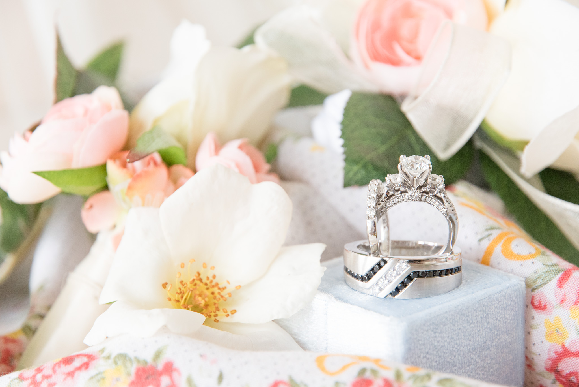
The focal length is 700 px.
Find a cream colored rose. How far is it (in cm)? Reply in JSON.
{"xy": [212, 91], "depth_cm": 16.1}
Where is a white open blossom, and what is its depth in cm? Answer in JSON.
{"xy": [211, 265], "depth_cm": 13.9}
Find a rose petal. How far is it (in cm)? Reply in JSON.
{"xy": [227, 223], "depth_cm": 13.7}
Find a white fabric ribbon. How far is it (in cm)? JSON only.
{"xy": [457, 86], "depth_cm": 15.6}
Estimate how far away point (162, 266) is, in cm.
13.3
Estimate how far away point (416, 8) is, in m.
0.171
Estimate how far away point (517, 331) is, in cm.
13.7
